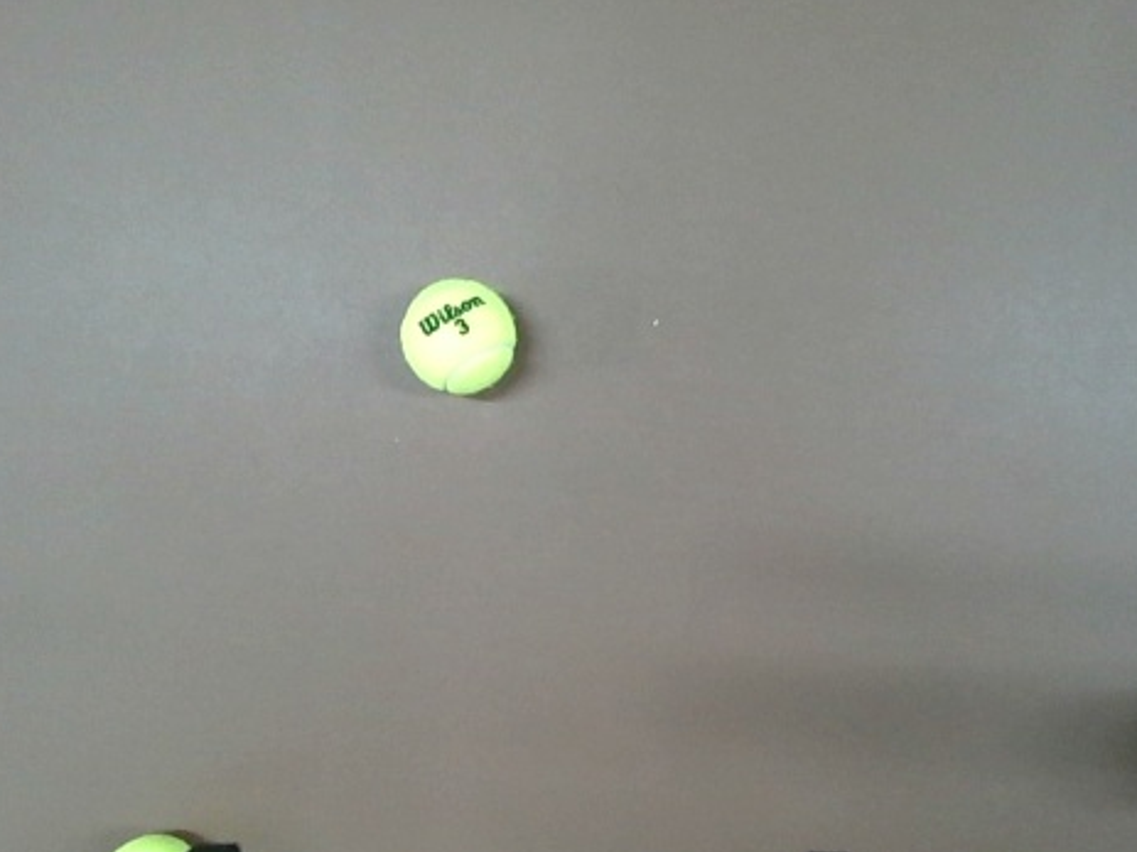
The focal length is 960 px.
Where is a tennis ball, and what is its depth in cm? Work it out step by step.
Position in the image: (460, 332)
Edge pixels: (457, 278), (457, 394)
Apparent span = 394 - 278 = 116 px
Physical span ~ 6.8 cm
Distance = focal length * physical span / apparent span = 960 * 6.8 / 116 = 56.3 cm
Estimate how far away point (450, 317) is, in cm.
55.6
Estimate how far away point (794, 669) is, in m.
0.65
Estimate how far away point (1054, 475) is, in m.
0.62
